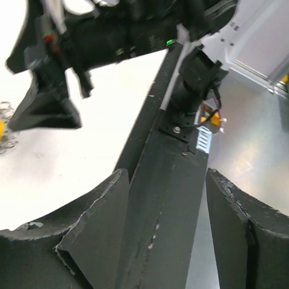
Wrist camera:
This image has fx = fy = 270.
Prompt: How far should you strafe to line up with the black base rail located at (166, 176)? Give it in mm. A rough figure will do.
Response: left 9 millimeters

Prompt: how far in front of the tool tip is the black base rail located at (166, 176), along the approach
Give it in mm. A rough figure will do.
Response: approximately 187 millimeters

